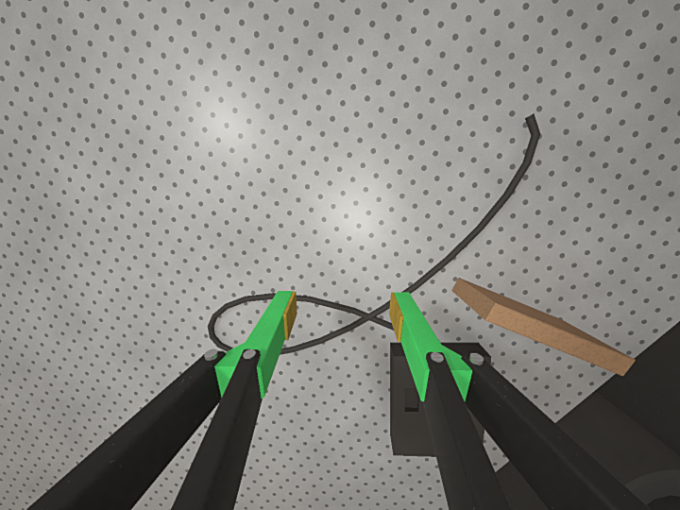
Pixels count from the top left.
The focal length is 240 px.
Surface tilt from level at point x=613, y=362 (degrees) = 0
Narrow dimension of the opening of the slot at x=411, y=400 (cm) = 1.1
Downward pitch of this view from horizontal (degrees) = 78
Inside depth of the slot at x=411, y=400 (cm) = 0.4
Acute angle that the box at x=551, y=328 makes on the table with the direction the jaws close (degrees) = 21
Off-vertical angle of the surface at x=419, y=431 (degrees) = 90
